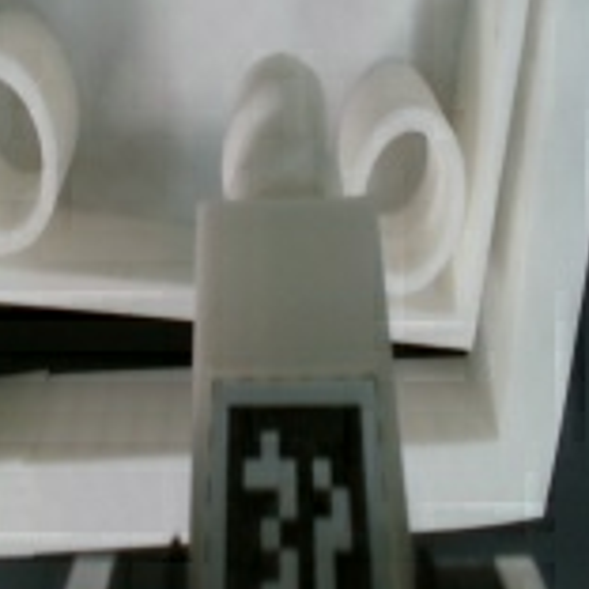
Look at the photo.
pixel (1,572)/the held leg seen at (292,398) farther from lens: Pixel (1,572)
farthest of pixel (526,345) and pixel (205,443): Pixel (526,345)
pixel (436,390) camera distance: 21 cm
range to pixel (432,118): 17 cm
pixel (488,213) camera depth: 18 cm
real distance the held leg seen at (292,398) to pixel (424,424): 12 cm
